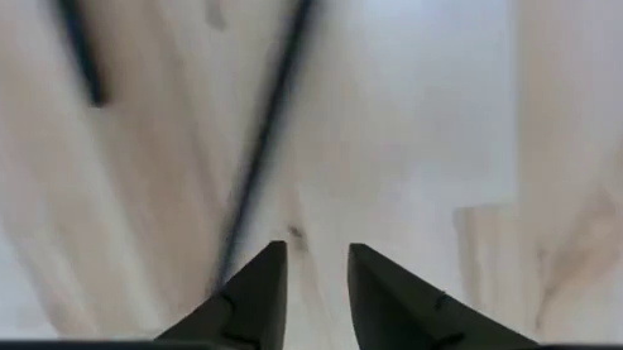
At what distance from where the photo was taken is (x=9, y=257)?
0.466 feet

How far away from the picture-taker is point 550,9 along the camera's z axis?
119mm

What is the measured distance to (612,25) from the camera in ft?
0.395

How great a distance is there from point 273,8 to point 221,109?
3.3 centimetres

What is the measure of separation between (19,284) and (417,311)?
152mm

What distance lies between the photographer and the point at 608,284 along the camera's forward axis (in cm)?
14.7

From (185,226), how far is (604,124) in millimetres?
135

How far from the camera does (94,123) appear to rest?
12.7 centimetres

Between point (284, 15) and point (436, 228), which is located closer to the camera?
point (284, 15)

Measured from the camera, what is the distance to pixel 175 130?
128 millimetres

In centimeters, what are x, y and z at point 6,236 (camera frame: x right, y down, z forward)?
(-11.1, 2.2, 13.9)

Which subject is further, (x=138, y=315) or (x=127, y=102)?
(x=138, y=315)

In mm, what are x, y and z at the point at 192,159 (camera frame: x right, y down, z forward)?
(-39, -5, 131)

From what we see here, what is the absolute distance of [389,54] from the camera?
0.122 meters

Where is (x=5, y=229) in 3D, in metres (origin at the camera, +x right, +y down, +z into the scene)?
(-0.111, 0.020, 0.139)

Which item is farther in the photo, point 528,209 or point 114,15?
point 528,209

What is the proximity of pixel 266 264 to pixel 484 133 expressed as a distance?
0.082m

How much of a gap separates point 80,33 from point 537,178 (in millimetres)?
147

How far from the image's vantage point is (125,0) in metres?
0.116

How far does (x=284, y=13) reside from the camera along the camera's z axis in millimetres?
118

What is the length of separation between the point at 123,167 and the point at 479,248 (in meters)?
0.123
